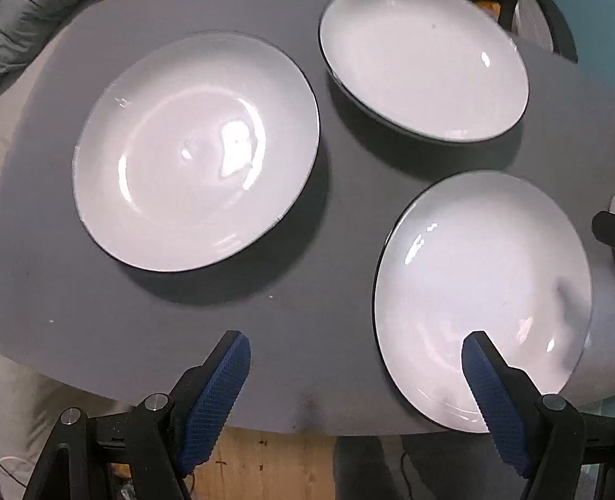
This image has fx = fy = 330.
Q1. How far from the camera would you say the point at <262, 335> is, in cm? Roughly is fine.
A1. 21 centimetres

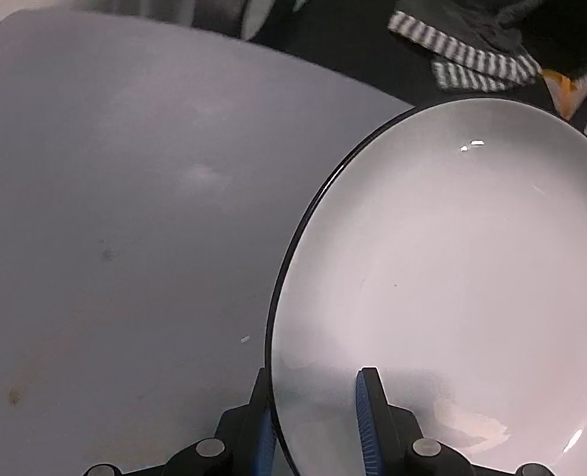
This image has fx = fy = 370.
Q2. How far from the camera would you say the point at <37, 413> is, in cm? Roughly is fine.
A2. 15 centimetres

